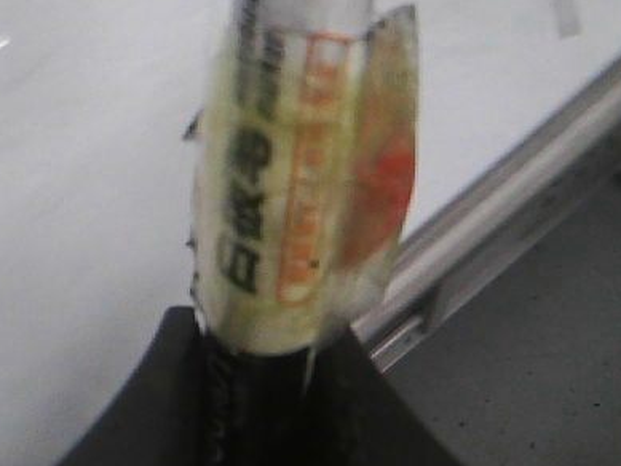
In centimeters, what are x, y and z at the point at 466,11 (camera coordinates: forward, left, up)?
(24.3, -4.9, 6.9)

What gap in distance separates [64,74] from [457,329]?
37.94 inches

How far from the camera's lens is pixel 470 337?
43.23 inches

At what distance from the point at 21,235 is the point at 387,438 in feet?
0.458

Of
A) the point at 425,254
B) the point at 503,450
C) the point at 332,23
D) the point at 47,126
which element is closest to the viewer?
the point at 332,23

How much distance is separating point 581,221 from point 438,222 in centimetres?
95.1

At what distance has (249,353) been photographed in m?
0.097

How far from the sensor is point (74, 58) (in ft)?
0.616

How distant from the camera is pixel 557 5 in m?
0.258

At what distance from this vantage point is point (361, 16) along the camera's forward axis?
77 millimetres

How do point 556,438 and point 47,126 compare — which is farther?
point 556,438

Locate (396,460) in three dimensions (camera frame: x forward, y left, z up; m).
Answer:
(0.080, -0.008, -0.022)

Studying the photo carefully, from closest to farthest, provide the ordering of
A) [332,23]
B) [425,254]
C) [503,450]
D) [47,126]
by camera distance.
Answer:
1. [332,23]
2. [47,126]
3. [425,254]
4. [503,450]

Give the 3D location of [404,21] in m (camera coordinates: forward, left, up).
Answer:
(0.094, -0.011, 0.026)

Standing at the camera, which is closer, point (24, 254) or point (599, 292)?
point (24, 254)

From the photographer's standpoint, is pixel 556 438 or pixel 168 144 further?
pixel 556 438

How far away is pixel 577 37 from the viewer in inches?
10.49

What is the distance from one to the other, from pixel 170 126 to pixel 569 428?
961 mm

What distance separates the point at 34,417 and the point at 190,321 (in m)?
0.129

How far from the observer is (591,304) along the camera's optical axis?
111.1cm

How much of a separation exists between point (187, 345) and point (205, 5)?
127 mm

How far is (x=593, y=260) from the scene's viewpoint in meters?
1.131

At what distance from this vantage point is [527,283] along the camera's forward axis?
44.19 inches
